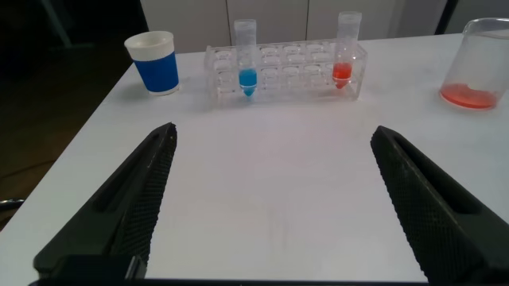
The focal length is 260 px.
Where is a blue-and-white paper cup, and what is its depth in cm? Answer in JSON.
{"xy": [151, 47], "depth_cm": 39.3}
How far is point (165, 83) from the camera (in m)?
0.445
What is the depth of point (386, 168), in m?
0.105
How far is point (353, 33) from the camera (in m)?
0.355
